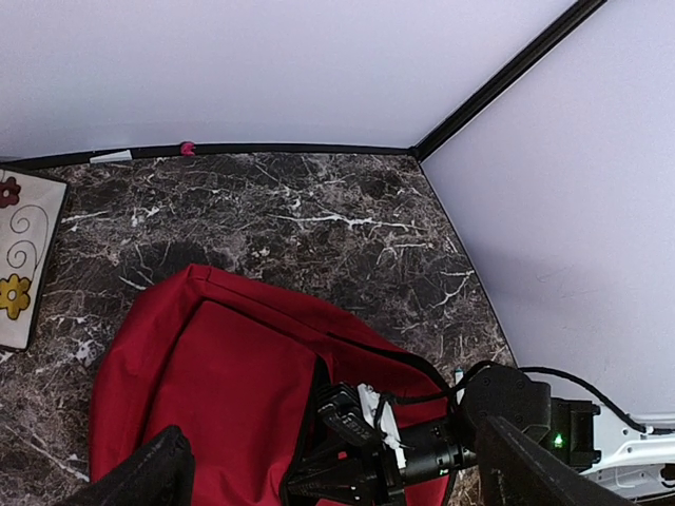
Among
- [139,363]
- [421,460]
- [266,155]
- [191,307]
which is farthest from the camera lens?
[266,155]

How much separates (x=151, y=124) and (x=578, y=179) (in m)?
0.75

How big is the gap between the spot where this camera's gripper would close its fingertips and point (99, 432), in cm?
26.3

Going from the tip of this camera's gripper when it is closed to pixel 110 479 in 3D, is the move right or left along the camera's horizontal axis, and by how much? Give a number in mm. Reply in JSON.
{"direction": "left", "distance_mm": 50}

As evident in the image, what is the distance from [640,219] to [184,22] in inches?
30.92

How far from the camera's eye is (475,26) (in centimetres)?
49.8

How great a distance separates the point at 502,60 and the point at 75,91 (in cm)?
74.3

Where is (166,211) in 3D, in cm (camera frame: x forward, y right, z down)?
(43.1, -20.8, -5.5)

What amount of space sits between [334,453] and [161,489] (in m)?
0.25

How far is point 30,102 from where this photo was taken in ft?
0.98

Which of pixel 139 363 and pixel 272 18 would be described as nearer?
pixel 139 363

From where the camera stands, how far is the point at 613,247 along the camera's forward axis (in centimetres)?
54.8

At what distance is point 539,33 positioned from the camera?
0.55 m

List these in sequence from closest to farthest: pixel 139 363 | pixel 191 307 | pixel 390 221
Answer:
1. pixel 139 363
2. pixel 191 307
3. pixel 390 221

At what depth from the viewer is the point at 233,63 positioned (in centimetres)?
41.2

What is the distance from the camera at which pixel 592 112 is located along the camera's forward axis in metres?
0.53

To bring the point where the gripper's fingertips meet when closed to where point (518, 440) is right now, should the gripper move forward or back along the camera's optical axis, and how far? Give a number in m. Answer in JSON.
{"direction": "back", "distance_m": 0.019}

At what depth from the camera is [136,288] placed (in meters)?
0.37

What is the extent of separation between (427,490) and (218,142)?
57.6cm

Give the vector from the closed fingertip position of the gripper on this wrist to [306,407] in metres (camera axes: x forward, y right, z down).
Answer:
(0.251, -0.025, 0.100)

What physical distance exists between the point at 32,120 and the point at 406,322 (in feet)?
2.00

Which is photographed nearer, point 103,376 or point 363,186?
point 103,376

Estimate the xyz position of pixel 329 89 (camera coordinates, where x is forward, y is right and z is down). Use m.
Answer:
(0.535, 0.002, -0.263)

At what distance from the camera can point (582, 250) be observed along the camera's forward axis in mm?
600

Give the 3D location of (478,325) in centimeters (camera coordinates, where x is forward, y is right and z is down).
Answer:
(65.7, 29.3, 13.8)

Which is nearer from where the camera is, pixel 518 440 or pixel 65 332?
pixel 518 440

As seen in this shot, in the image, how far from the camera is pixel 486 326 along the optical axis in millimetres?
672
